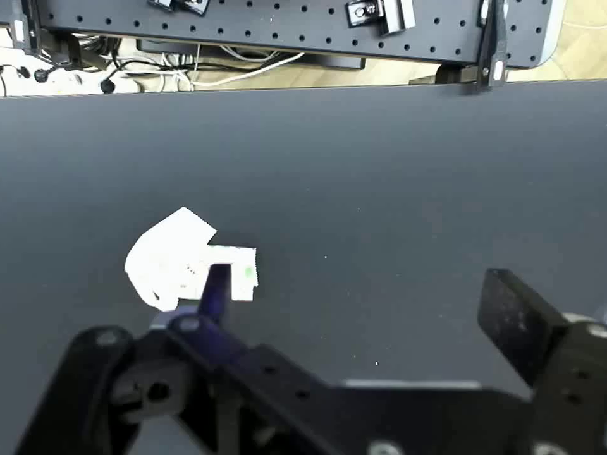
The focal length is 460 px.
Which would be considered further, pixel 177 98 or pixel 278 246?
pixel 278 246

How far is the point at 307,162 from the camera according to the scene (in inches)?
22.49

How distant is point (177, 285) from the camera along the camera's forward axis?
573 millimetres

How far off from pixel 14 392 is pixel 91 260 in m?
0.221

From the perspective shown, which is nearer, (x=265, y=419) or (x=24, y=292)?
(x=265, y=419)

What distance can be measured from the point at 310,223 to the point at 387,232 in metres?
0.101

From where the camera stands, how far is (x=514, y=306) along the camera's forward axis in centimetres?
14.4

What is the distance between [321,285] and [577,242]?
0.348 m

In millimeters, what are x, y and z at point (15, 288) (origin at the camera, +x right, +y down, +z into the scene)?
(-363, 77, 563)

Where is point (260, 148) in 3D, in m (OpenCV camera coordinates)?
(-0.053, -0.096, 0.559)

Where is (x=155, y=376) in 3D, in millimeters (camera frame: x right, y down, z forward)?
(-36, 36, 109)

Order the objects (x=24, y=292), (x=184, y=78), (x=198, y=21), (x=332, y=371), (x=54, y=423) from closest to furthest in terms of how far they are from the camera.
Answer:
(x=54, y=423)
(x=198, y=21)
(x=24, y=292)
(x=332, y=371)
(x=184, y=78)

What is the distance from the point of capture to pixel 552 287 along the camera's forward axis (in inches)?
25.93

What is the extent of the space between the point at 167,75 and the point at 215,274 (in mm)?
1167

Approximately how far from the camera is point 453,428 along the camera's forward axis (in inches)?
3.44

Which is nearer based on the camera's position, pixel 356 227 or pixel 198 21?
pixel 198 21

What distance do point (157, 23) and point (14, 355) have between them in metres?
0.459

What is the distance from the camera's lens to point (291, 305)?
61.6cm

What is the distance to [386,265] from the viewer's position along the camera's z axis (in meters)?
0.619

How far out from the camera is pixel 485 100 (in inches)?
22.85

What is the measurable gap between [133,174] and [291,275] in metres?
0.235

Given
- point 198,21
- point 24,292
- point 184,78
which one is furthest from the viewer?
point 184,78

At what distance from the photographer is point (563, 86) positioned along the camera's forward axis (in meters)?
0.589
